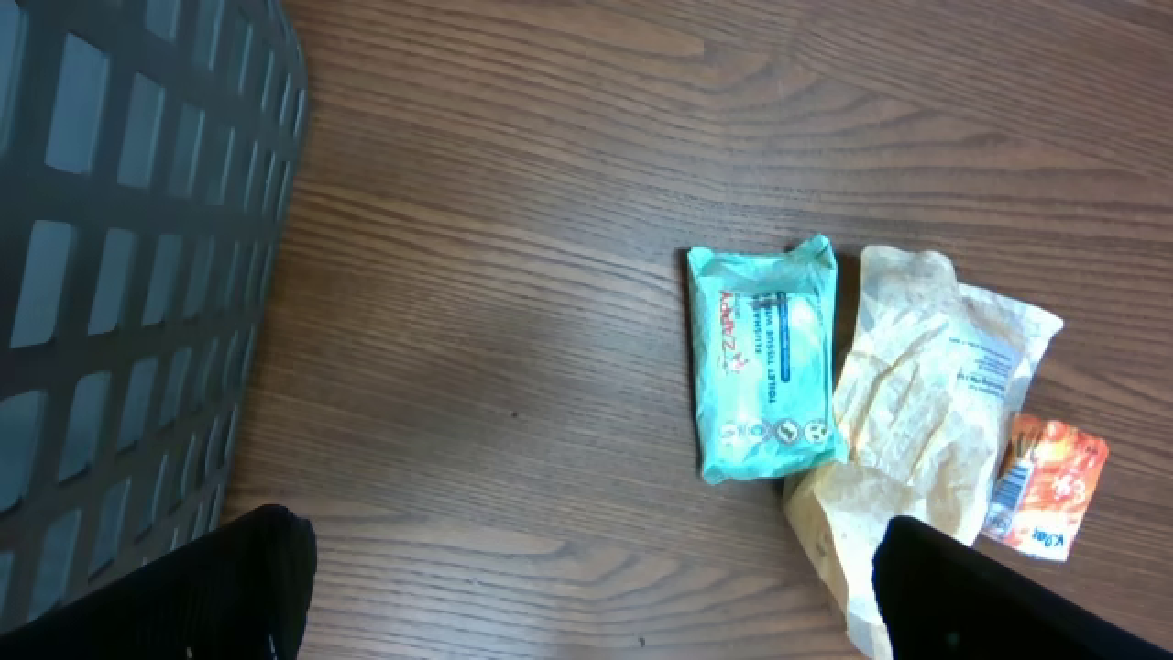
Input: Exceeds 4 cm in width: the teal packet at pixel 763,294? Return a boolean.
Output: true
